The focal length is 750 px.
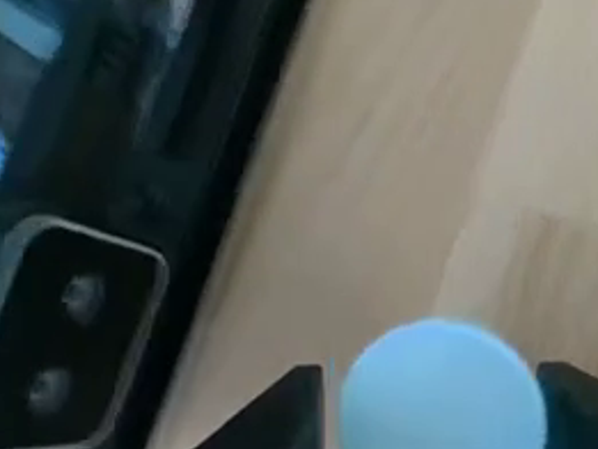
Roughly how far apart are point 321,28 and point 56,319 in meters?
0.087

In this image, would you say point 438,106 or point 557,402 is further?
point 438,106

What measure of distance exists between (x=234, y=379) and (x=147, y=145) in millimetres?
54

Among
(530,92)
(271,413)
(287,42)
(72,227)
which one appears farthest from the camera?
(287,42)

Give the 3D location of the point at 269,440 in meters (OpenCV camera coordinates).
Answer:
(-0.003, 0.023, 0.078)

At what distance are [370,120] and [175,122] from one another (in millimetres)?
43

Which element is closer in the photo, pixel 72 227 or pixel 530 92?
pixel 72 227

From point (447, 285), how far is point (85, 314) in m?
0.071

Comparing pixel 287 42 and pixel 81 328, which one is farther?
pixel 287 42

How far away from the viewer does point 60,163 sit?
0.137 meters

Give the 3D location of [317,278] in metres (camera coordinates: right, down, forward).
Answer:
(0.004, 0.012, 0.162)

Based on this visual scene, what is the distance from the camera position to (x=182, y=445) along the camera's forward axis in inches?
6.53

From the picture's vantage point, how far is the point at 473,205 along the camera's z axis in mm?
155

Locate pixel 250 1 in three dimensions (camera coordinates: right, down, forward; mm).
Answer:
(-10, -50, 174)

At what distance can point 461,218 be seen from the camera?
0.155 m

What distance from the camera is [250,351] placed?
164 mm

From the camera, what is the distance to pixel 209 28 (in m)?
0.173

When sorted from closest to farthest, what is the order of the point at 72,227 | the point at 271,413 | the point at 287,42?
the point at 271,413
the point at 72,227
the point at 287,42

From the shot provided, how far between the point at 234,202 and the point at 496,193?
0.058 metres

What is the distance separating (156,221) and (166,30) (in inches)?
1.57

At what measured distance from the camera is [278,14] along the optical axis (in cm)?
17.3

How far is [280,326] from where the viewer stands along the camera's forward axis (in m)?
0.163

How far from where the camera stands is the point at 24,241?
12.4 cm
